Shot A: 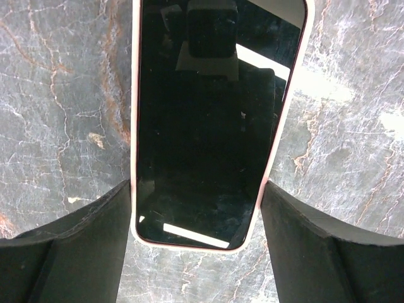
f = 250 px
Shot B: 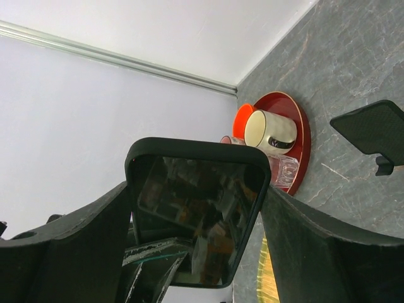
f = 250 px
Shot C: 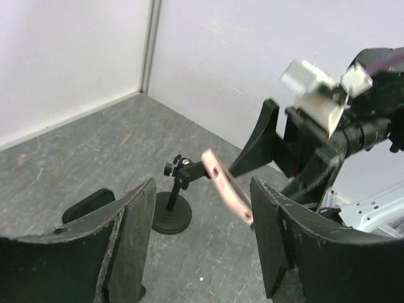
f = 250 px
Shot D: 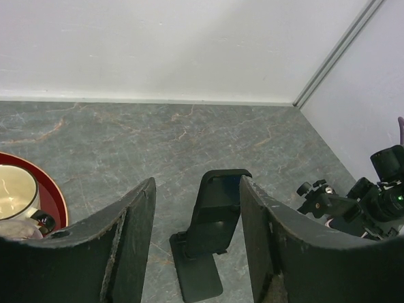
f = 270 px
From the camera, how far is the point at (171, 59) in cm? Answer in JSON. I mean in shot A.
{"estimate_cm": 11}
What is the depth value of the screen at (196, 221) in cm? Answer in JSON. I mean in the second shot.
{"estimate_cm": 15}
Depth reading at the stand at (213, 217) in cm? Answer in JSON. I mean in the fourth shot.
{"estimate_cm": 38}
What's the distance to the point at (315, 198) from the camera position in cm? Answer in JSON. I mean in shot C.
{"estimate_cm": 27}
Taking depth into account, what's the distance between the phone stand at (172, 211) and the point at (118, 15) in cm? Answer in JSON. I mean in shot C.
{"estimate_cm": 59}
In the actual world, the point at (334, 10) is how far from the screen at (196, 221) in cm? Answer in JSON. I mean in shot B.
{"estimate_cm": 55}
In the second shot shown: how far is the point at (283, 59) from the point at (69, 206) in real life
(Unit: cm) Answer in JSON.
{"estimate_cm": 69}
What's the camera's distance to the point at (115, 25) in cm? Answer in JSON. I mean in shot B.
{"estimate_cm": 70}
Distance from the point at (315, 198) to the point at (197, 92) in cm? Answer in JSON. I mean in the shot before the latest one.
{"estimate_cm": 70}
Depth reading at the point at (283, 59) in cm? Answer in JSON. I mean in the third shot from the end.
{"estimate_cm": 64}
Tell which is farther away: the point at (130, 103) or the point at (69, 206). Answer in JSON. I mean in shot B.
{"estimate": "point at (130, 103)"}
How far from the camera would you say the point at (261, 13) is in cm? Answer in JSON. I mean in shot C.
{"estimate_cm": 68}
